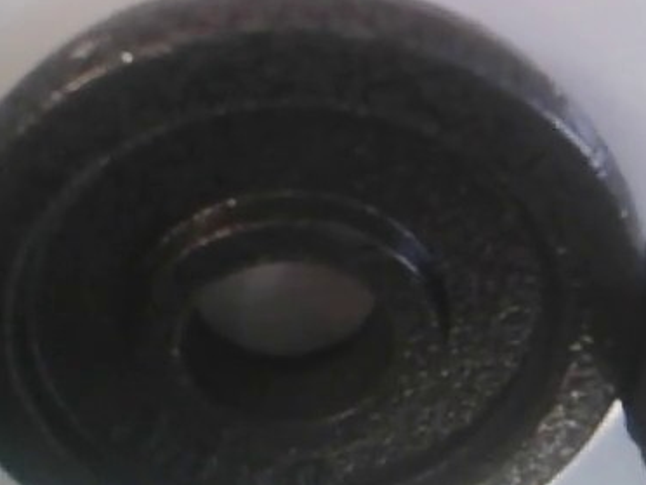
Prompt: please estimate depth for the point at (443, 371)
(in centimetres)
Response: 10.8 centimeters

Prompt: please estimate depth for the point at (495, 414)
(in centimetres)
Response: 11.1 centimeters

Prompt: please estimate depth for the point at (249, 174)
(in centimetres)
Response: 9.3 centimeters

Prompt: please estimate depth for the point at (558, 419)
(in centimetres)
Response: 11.1 centimeters

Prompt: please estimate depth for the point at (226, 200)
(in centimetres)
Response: 9.5 centimeters

